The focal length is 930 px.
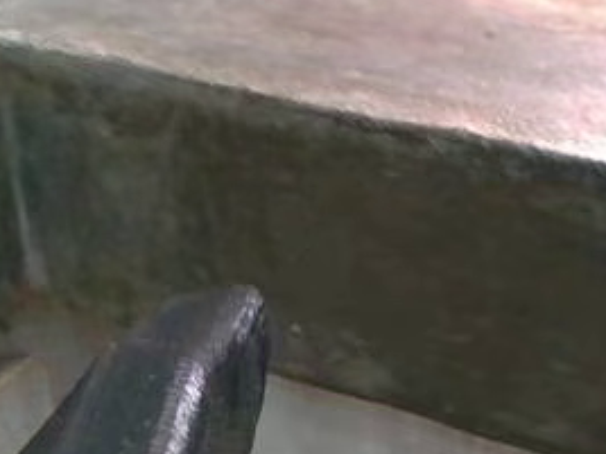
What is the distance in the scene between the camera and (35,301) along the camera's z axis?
26.8cm

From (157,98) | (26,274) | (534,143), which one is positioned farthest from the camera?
(26,274)

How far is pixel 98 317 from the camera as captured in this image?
26.6 centimetres

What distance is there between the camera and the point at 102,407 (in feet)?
0.24

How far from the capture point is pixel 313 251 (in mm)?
216

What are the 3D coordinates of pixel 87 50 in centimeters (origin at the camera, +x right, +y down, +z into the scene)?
(-5.1, -4.2, 22.8)

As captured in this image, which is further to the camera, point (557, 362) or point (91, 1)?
point (91, 1)

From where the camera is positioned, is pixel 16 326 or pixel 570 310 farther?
pixel 16 326

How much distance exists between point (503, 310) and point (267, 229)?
59mm

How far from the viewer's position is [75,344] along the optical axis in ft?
0.91

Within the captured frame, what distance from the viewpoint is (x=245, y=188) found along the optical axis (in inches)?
8.51

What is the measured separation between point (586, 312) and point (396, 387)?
0.06m

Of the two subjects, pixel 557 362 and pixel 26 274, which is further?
pixel 26 274

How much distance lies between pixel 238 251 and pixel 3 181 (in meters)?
0.07

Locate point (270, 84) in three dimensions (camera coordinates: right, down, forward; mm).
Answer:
(-7, -32, 208)

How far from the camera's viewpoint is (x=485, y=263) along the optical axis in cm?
19.3

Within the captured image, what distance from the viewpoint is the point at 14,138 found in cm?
24.4

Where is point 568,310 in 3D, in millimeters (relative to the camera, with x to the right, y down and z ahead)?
(56, 18, 188)

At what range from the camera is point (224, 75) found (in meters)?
0.21

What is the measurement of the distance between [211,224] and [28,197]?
5.7cm

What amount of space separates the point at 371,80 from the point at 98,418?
0.15 metres

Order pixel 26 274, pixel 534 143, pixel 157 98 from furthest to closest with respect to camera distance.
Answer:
pixel 26 274 → pixel 157 98 → pixel 534 143

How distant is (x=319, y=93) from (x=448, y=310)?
0.06 m
